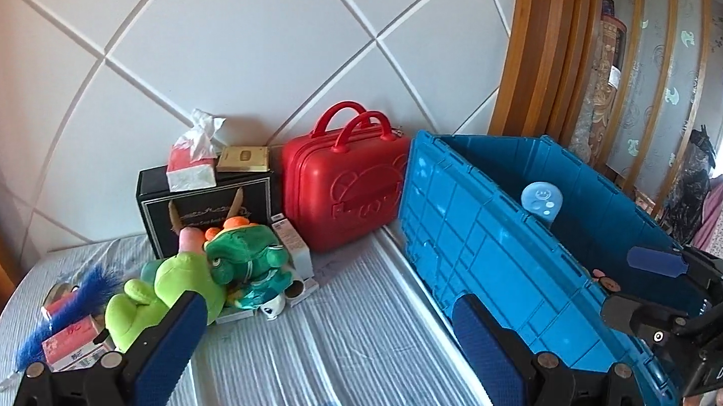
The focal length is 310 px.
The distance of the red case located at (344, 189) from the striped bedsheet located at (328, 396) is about 37 cm.
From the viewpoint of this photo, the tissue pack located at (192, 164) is 49 cm away.
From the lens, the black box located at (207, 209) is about 57 cm away.
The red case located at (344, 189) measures 31 cm across.
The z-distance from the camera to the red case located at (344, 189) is 58 cm.
